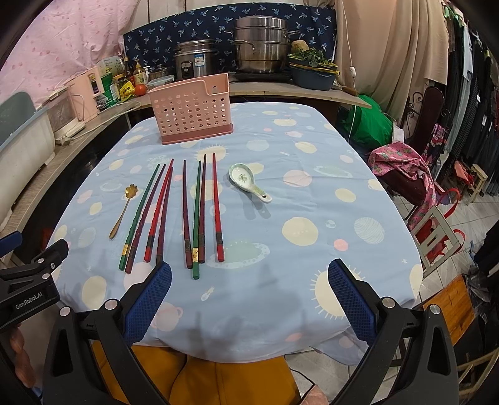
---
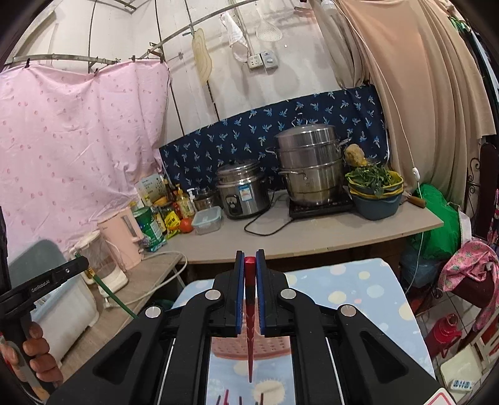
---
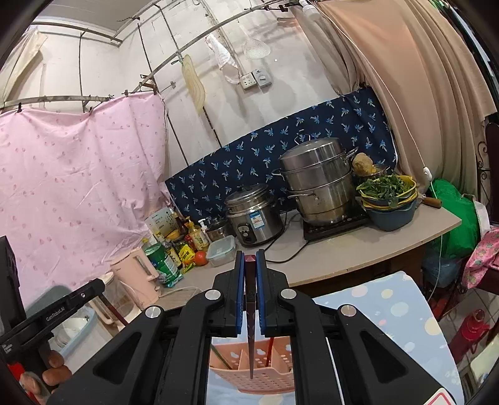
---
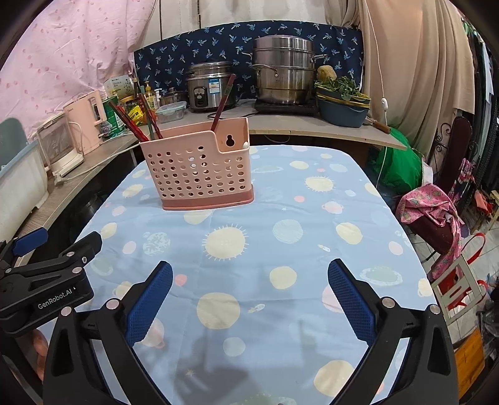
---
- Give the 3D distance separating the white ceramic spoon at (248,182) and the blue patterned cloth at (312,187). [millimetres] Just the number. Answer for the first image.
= 104
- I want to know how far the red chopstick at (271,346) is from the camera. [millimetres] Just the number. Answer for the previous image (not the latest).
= 281
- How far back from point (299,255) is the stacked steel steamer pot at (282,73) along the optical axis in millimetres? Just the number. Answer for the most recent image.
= 368
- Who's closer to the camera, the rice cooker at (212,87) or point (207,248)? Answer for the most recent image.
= point (207,248)
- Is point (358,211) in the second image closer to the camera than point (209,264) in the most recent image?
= No.
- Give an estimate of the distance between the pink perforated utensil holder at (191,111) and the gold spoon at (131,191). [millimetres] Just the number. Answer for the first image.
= 224
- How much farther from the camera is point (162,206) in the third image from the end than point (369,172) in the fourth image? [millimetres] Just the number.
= 251
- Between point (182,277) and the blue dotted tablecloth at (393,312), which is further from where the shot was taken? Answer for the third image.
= point (182,277)
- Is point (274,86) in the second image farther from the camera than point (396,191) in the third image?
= Yes.
